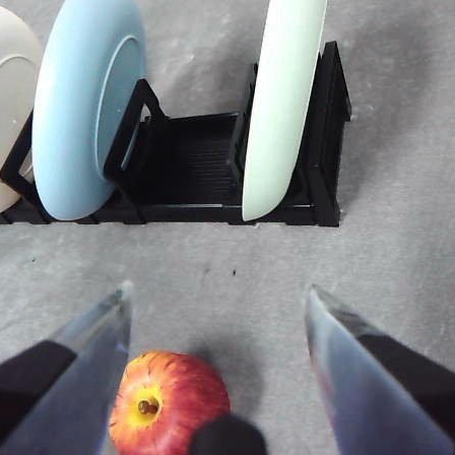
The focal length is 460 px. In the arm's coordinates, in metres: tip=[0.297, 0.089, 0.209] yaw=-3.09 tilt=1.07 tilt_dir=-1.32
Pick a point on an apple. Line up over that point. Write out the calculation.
Apple: pixel (167, 404)
Where the gripper would land: (324, 441)
Error right in the image ≈ -0.078 m
Error up in the image ≈ 0.012 m
Image right, in the arm's axes = (cos(yaw), sin(yaw)) = (cos(-3.09), sin(-3.09)) = (-0.999, -0.052)
Image up, in the arm's axes = (-sin(yaw), cos(yaw)) = (0.052, -0.999)
Move = error right × image right + error up × image up = -0.078 × (-0.999, -0.052) + 0.012 × (0.052, -0.999) = (0.079, -0.008) m
Target = tip + move = (0.297, 0.089) + (0.079, -0.008) = (0.376, 0.081) m
Length of the move = √(0.079² + (-0.008)²) = 0.079 m
Lined up already (within 0.02 m)? 0.079 ≥ 0.02, so no
